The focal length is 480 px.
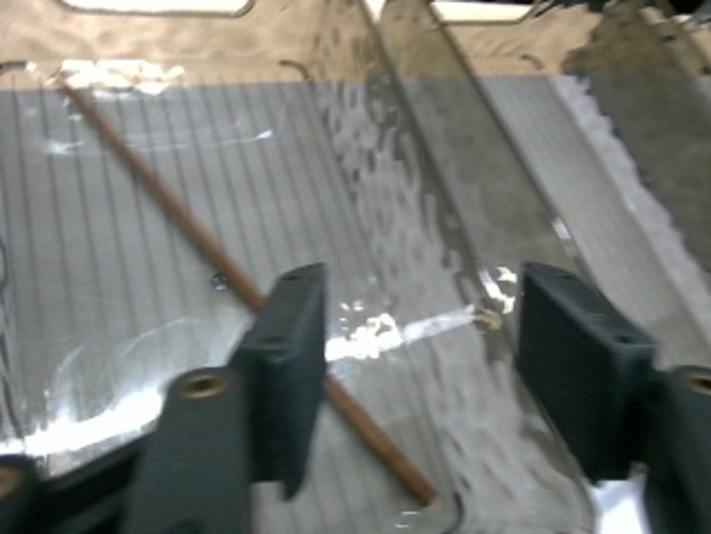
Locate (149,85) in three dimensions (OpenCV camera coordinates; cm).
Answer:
(-10.2, -9.1, 24.6)

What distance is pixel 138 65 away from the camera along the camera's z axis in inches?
9.79

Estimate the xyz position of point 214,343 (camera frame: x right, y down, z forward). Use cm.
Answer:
(-5.7, 3.1, 20.1)

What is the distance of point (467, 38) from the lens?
0.312 meters

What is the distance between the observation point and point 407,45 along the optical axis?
0.244 metres

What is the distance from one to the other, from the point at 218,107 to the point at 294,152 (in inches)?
1.74

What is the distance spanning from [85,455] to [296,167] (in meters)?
0.153

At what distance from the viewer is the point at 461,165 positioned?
0.743 feet

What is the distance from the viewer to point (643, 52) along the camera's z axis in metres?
0.288

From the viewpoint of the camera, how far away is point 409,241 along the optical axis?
0.665 ft

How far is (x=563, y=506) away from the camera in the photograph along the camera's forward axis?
143 millimetres

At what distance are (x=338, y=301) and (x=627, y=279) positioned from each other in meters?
0.184

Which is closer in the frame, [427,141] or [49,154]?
[427,141]

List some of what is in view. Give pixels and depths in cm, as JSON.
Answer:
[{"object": "thin brown chopstick", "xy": [154, 190], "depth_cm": 22.2}]

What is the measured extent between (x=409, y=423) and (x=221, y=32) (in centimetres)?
21.2

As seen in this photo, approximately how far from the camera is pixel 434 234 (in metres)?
0.186

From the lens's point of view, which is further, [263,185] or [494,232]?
[263,185]

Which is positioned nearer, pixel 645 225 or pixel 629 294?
pixel 629 294
